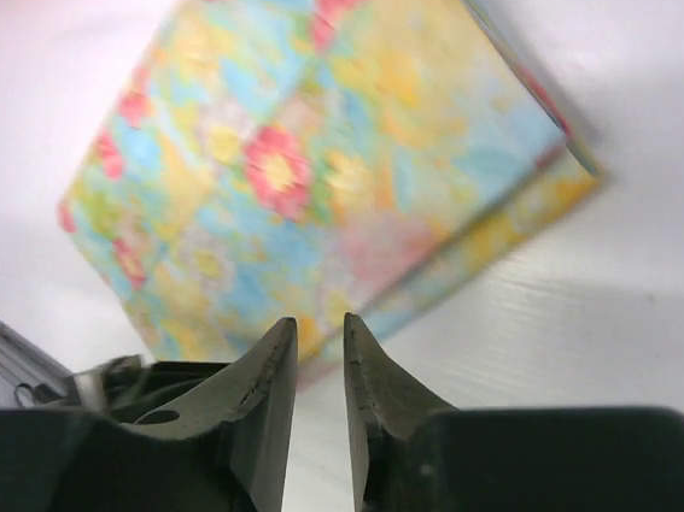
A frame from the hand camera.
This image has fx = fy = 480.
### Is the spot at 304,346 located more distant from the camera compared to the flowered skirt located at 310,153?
yes

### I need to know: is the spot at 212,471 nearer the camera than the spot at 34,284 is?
yes

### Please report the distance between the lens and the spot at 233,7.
0.256 m, roughly.

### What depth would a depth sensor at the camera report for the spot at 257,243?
Maybe 0.287 m.

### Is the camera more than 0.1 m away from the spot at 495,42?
yes

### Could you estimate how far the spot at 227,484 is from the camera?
Roughly 0.069 m.

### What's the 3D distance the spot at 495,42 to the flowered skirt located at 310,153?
0.101 m

